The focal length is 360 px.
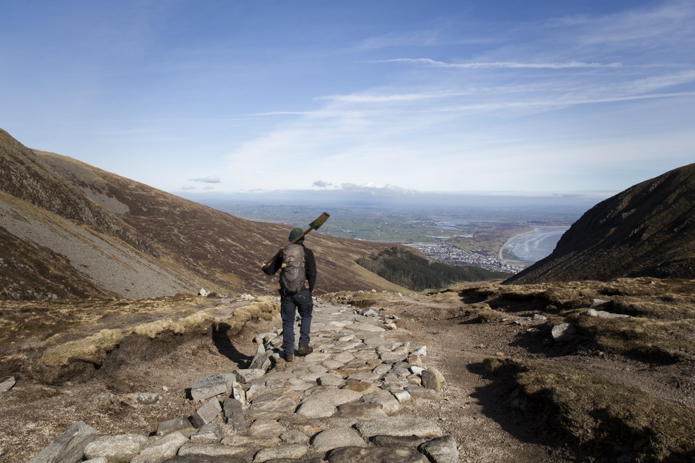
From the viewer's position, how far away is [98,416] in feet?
27.1

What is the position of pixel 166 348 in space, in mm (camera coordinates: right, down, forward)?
(-6940, 4497, 13641)

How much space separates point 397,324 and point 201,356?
9.41 m

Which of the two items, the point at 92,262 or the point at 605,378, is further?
the point at 92,262

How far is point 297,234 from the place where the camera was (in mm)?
11125

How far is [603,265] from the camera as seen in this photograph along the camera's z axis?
2667 inches

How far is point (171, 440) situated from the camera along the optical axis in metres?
6.62

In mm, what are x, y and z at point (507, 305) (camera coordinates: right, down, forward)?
(10326, 4799, 22938)

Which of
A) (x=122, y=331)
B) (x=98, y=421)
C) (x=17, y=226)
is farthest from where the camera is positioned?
(x=17, y=226)

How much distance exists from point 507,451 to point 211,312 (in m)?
15.9

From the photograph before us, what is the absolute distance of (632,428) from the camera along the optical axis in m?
6.13

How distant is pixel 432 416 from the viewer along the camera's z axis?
7.89 meters

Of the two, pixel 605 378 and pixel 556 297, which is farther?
pixel 556 297

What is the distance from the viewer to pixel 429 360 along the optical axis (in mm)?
11992

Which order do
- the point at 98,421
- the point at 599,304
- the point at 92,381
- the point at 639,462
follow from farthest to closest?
the point at 599,304, the point at 92,381, the point at 98,421, the point at 639,462

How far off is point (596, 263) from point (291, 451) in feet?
270

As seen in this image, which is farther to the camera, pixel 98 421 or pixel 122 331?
pixel 122 331

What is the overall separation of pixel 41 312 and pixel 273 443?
21371mm

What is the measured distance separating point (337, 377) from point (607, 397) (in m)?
6.37

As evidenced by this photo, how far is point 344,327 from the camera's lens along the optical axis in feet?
55.6

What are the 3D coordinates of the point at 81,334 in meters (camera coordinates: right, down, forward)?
(-11.33, 4.38, 15.17)

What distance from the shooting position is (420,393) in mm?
8930

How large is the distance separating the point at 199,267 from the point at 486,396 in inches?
3136
